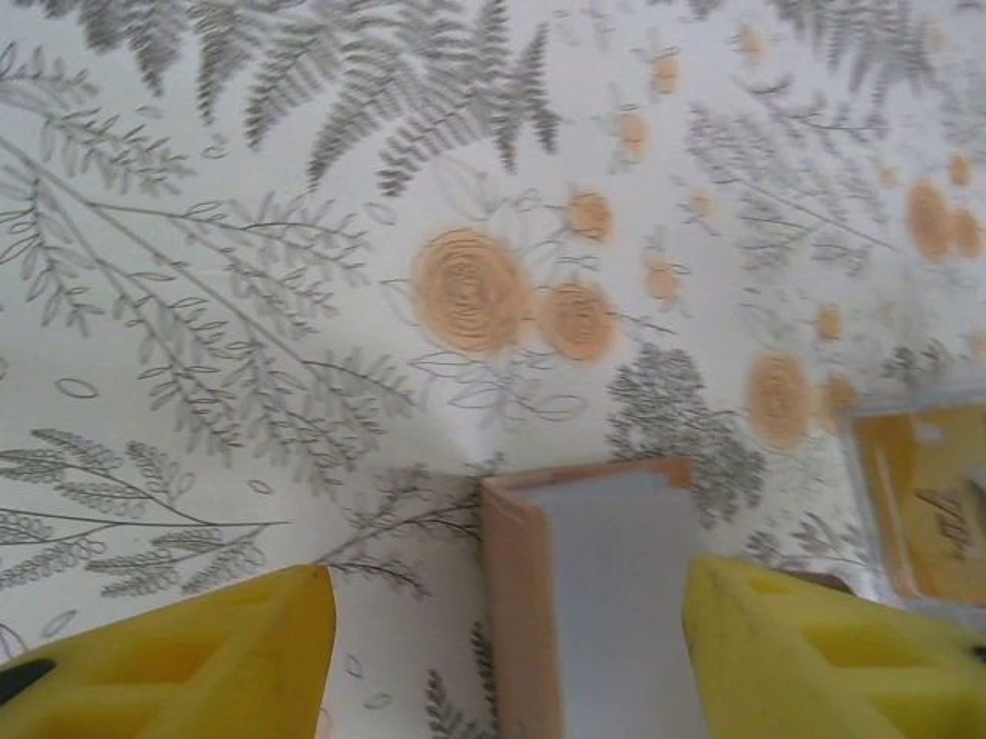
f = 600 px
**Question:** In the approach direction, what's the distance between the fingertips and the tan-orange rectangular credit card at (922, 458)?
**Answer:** Approx. 0.15 meters.

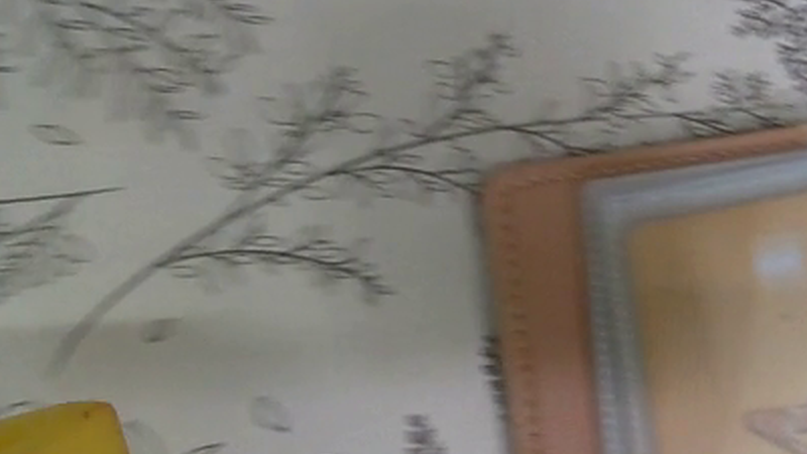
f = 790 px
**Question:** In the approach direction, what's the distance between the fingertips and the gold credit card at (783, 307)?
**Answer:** Approx. 0.05 meters.

